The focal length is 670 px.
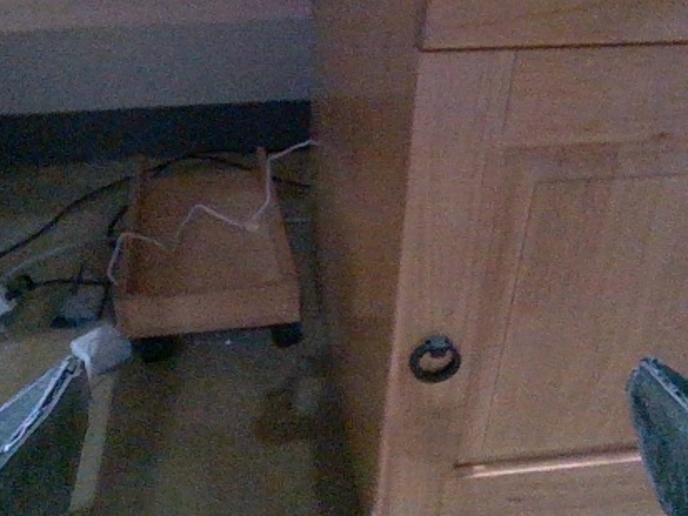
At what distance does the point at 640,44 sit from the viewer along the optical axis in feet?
1.347

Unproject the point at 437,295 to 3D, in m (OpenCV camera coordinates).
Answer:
(0.069, 0.027, 0.501)

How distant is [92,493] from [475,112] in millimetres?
684

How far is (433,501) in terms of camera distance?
630 millimetres

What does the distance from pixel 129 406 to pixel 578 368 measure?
641mm

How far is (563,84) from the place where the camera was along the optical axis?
0.417 meters

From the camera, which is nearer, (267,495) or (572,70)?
(572,70)

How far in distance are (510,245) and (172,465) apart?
22.90 inches

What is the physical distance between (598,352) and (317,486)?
0.421m

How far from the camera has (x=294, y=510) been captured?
2.633 ft

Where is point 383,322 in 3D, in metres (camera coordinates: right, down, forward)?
(0.031, 0.051, 0.538)

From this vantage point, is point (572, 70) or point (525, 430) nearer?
point (572, 70)

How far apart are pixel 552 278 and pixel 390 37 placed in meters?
0.215

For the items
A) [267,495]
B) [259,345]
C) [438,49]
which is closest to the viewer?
[438,49]

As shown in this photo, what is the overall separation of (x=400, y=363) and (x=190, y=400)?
20.24 inches

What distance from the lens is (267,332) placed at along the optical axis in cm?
105.9

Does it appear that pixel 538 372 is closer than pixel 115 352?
Yes

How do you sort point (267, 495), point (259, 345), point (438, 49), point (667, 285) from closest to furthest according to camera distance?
point (438, 49), point (667, 285), point (267, 495), point (259, 345)

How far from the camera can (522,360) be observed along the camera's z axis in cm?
55.2

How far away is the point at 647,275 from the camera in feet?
1.714

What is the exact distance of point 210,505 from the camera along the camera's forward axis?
0.809 meters

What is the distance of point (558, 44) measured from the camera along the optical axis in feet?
1.313

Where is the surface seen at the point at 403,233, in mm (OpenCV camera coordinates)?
(41, -17, 464)
